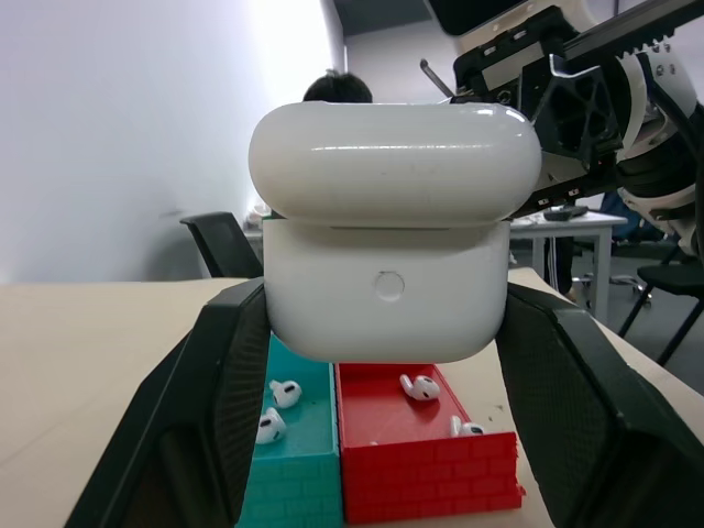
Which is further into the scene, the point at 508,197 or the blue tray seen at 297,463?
the blue tray seen at 297,463
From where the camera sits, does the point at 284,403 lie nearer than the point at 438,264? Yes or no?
no
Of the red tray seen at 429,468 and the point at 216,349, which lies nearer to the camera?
the point at 216,349
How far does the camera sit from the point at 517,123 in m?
about 0.074 meters
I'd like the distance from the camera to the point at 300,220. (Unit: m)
about 0.080 meters
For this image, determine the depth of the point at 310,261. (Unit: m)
about 0.085 meters
